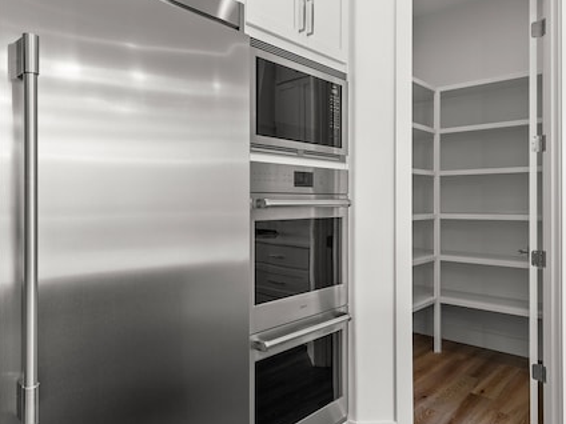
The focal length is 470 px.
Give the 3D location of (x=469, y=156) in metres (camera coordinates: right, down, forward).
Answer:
(1.54, -0.46, 3.85)

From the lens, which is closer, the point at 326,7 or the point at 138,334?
the point at 138,334

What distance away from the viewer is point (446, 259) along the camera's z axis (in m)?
3.66

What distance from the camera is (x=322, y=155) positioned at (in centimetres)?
199

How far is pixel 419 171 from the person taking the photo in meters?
3.45

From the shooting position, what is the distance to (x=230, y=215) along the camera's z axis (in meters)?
1.41

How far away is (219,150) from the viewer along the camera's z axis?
1.37m

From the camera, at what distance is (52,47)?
3.25ft

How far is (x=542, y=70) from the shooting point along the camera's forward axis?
226 centimetres

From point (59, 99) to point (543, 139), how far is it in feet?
7.07

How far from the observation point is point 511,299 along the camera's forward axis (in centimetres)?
358

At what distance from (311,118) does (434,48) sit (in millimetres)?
2610

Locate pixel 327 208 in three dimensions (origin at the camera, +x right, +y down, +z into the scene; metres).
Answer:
(0.19, -0.02, 2.00)

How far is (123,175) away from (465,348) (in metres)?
3.45

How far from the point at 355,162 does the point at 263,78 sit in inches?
26.3

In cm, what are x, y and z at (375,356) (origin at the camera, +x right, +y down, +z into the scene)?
(43, 66, 217)

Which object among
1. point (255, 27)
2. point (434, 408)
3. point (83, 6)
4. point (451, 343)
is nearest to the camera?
point (83, 6)

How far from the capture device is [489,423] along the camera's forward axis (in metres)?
2.51

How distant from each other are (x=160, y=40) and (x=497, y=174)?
3.13 meters

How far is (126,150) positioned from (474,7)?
142 inches

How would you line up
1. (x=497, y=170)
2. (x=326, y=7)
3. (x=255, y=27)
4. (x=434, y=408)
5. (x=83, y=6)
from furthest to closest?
(x=497, y=170), (x=434, y=408), (x=326, y=7), (x=255, y=27), (x=83, y=6)

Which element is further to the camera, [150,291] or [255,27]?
[255,27]

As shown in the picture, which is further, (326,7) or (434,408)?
(434,408)
